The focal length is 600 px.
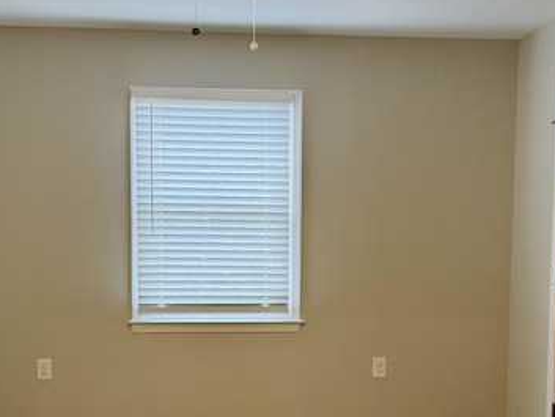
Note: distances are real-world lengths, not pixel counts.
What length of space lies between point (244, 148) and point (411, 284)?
1.37m

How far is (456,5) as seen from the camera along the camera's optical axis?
328 centimetres

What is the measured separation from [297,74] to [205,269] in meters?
1.35

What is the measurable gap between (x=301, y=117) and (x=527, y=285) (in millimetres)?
1733

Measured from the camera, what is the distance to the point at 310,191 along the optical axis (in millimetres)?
3780

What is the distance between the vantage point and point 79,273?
365 centimetres

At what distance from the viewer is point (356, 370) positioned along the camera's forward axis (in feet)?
12.4

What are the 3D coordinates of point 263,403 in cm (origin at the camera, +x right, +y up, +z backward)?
(-9, -125, -372)

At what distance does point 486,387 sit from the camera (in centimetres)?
381

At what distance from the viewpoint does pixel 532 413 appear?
3.49m

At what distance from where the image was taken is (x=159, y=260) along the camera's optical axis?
147 inches

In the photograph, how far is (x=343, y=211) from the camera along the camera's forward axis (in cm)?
379

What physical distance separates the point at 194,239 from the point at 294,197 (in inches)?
27.1

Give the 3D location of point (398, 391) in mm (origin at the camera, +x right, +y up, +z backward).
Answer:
(786, -1186, -3779)

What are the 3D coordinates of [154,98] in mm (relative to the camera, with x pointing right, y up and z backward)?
(-754, 666, -3733)

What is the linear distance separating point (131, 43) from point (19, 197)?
1.16 metres

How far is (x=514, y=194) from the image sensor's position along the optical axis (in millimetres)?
3857

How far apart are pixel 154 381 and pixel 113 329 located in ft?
1.37
